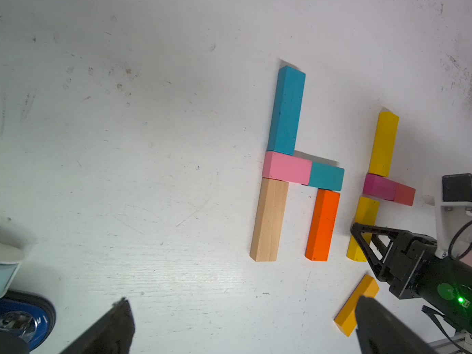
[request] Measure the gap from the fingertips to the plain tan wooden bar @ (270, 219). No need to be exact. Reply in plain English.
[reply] Distance from the claw tips to the plain tan wooden bar @ (270, 219) is estimated at 17 cm.
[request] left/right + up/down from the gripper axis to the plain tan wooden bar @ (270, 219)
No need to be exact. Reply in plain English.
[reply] To line the gripper up with the plain tan wooden bar @ (270, 219) in its own frame, it should move 3 cm to the right and 7 cm down.
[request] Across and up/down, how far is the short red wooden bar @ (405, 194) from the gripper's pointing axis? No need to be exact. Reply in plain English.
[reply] The sideways and vertical offset from the gripper's axis to the short red wooden bar @ (405, 194) is 27 cm to the right and 11 cm down.
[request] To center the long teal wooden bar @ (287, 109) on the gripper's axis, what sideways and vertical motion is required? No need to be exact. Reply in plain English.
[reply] The alignment correction needed for the long teal wooden bar @ (287, 109) in the gripper frame is 4 cm to the right and 4 cm up.
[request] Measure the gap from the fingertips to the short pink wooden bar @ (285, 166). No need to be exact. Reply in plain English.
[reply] Distance from the claw tips to the short pink wooden bar @ (285, 166) is estimated at 18 cm.
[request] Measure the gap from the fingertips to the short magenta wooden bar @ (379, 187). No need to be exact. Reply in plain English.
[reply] Distance from the claw tips to the short magenta wooden bar @ (379, 187) is estimated at 32 cm.
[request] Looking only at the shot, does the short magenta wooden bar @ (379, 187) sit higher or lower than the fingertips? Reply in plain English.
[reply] In the shot, the short magenta wooden bar @ (379, 187) appears higher than the fingertips.
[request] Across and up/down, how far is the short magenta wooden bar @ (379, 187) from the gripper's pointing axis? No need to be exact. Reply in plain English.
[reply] The alignment correction needed for the short magenta wooden bar @ (379, 187) in the tool frame is 20 cm to the right and 8 cm down.
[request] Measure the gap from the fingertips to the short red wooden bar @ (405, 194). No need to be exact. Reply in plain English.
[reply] Distance from the claw tips to the short red wooden bar @ (405, 194) is estimated at 39 cm.
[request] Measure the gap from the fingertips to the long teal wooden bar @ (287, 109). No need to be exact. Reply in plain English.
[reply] Distance from the claw tips to the long teal wooden bar @ (287, 109) is estimated at 21 cm.
